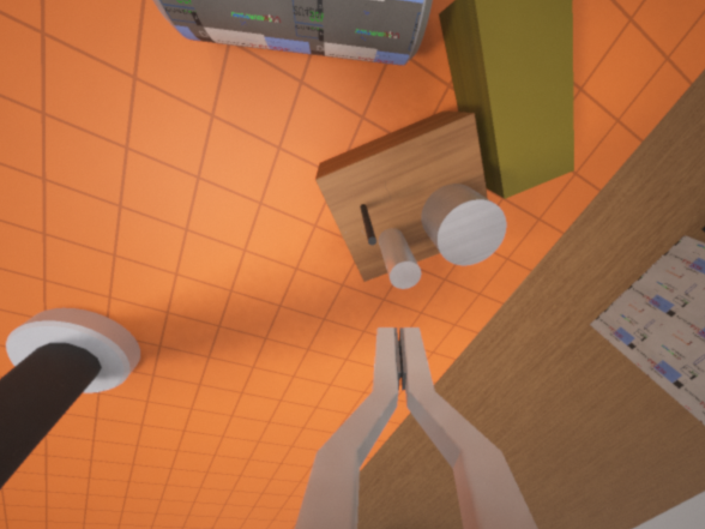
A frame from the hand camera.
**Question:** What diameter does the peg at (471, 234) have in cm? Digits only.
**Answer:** 4.0

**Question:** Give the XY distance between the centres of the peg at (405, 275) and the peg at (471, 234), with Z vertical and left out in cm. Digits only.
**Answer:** 4.3

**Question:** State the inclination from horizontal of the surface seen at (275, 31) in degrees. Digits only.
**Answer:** 59

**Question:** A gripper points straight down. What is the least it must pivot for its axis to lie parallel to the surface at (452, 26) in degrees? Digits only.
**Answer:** 0

